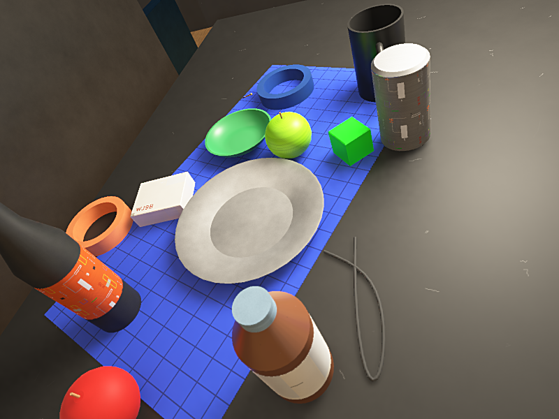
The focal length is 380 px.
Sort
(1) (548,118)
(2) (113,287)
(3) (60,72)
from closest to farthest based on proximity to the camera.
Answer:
(2) (113,287) → (1) (548,118) → (3) (60,72)

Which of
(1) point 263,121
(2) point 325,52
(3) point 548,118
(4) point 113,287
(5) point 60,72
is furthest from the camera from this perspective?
(5) point 60,72

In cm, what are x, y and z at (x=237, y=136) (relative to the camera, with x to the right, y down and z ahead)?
(-7.1, -12.5, 64.3)

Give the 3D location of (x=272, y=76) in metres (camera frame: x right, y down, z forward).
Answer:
(-0.012, -0.249, 0.702)

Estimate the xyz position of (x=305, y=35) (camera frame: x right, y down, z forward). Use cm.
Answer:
(5.7, -37.9, 81.6)

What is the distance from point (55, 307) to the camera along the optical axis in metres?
0.521

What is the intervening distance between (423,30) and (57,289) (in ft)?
2.319

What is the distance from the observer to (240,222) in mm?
512

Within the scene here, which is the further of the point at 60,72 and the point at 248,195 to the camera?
the point at 60,72

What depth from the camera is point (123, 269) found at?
20.78 inches

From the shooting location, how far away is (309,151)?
56.9 centimetres

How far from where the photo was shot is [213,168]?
0.613 meters

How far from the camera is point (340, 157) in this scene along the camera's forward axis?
0.534 m

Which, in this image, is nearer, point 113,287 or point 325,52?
point 113,287

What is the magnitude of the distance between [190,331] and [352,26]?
479mm

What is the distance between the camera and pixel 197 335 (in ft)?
1.396

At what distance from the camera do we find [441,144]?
1.635ft

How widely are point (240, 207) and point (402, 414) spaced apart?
32.0 cm

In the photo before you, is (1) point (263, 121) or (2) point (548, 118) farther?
(1) point (263, 121)

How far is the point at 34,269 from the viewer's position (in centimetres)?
36.1

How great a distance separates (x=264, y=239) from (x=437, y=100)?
0.329m

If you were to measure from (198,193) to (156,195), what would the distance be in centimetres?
6.8

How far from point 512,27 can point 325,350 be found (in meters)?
0.607
